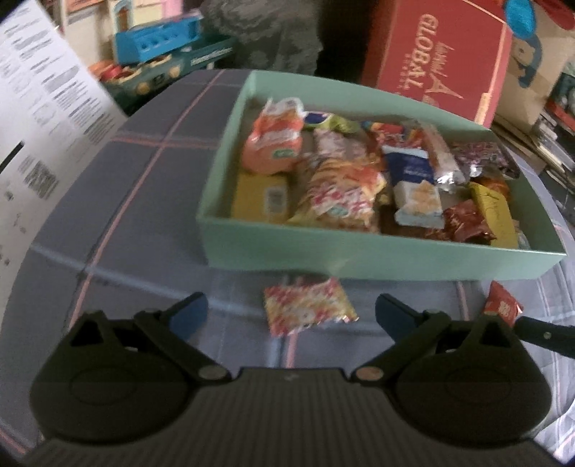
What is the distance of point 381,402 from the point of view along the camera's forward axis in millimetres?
48

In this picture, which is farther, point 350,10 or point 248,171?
point 350,10

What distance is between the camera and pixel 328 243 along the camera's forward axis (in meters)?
0.160

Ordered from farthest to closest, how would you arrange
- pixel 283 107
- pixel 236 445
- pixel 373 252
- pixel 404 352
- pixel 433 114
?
pixel 433 114, pixel 283 107, pixel 373 252, pixel 404 352, pixel 236 445

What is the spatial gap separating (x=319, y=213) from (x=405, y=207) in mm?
93

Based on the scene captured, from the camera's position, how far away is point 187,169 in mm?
247

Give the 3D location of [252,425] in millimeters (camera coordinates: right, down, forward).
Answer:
(-7, 39, 43)

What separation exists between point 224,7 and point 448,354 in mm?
1091

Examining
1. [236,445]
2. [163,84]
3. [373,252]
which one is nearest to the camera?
[236,445]

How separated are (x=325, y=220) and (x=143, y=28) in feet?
2.361

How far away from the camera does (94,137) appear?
342 millimetres

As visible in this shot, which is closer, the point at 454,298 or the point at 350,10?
the point at 454,298

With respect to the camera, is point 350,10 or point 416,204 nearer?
point 416,204

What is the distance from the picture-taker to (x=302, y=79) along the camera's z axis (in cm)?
29.2

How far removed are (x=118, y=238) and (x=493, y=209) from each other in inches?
14.96

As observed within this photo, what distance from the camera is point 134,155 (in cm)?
25.2

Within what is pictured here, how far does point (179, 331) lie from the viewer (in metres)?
0.100

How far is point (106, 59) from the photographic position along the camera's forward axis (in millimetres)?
510

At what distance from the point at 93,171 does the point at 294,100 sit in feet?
0.800

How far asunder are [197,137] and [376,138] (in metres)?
0.204

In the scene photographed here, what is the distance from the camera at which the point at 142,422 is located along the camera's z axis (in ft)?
0.126

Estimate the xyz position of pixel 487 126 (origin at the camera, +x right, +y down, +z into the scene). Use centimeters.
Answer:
(48.5, -25.4, 48.5)

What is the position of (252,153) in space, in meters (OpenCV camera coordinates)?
(-0.034, -0.070, 0.235)
